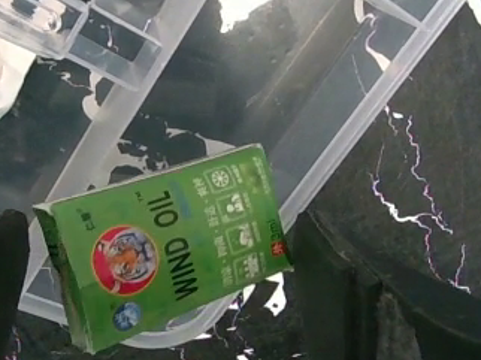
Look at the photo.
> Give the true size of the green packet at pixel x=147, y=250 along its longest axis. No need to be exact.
approximately 0.05 meters
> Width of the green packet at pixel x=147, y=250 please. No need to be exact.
approximately 0.03 meters
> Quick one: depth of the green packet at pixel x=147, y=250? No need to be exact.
approximately 0.13 meters
